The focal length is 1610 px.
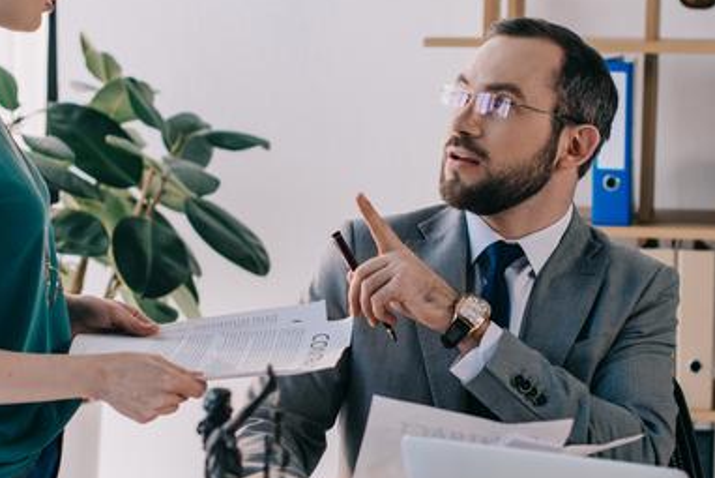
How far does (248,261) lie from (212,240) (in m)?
0.09

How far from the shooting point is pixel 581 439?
1.99m

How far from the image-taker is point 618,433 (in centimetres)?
204

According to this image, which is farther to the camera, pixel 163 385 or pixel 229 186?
pixel 229 186

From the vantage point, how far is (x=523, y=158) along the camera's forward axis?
2.24 metres

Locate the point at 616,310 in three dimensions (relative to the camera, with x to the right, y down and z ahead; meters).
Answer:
(0.35, 0.10, 2.18)

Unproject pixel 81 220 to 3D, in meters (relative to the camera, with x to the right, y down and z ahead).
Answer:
(-0.58, -0.04, 3.39)

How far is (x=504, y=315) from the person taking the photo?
2.22 metres

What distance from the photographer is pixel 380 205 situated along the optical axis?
152 inches

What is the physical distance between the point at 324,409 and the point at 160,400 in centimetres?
48

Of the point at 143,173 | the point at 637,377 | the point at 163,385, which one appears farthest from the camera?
the point at 143,173

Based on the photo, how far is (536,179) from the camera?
2244 millimetres

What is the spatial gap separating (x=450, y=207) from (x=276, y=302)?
165 centimetres

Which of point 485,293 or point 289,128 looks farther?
point 289,128

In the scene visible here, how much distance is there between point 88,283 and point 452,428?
95.4 inches

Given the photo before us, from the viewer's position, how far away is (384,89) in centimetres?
382

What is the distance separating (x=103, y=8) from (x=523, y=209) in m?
1.92

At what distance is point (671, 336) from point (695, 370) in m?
1.25

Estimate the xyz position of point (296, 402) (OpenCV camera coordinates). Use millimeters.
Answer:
(-82, 219, 2164)

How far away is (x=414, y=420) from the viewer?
1.70 m

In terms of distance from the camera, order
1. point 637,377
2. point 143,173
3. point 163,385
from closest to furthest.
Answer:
point 163,385 < point 637,377 < point 143,173

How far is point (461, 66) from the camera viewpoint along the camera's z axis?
3.75 metres

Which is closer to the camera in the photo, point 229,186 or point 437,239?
point 437,239
